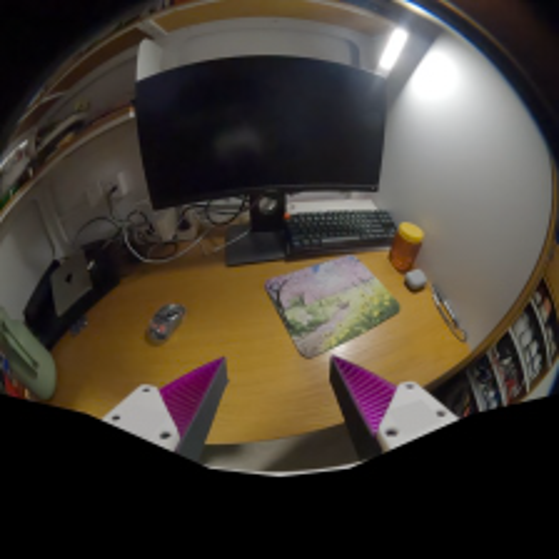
At which pixel can you see a mouse mat, and how far away, in centimetres? Return JSON. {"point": [333, 305], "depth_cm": 47}
Please determine how far apart the small grey mouse near 165,320 and the spot at 445,253 are. (in centimetres) Return JSON. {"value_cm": 67}
Where in the image can you see the wooden desk? Return JSON. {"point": [225, 338]}
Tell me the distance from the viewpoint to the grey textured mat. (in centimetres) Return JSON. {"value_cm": null}
Say how far the keyboard near 340,230 is from the spot at 318,238. (in centimetres) Return JSON. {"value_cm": 8}
